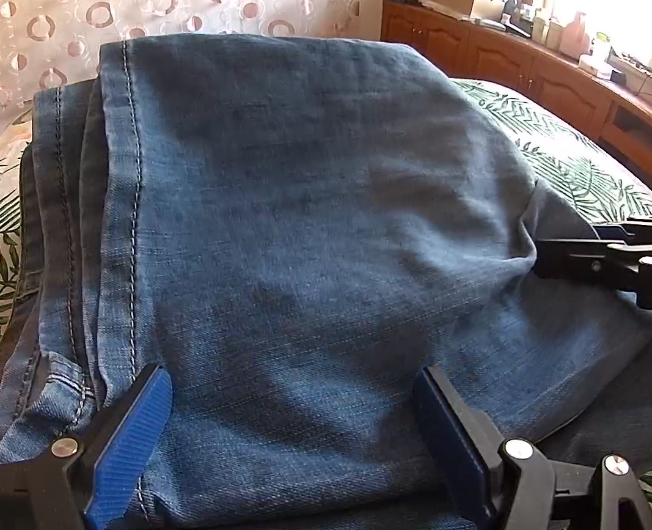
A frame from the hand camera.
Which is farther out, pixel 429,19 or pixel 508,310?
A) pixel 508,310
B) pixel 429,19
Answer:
B
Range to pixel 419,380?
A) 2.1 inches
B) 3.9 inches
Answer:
B
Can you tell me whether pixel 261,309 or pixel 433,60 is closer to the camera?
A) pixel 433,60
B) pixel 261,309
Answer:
B
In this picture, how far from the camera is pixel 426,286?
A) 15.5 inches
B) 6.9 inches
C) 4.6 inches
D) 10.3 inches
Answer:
C
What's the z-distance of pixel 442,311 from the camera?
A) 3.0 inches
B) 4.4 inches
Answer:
B
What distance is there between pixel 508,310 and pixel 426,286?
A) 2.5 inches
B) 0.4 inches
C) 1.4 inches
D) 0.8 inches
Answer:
C
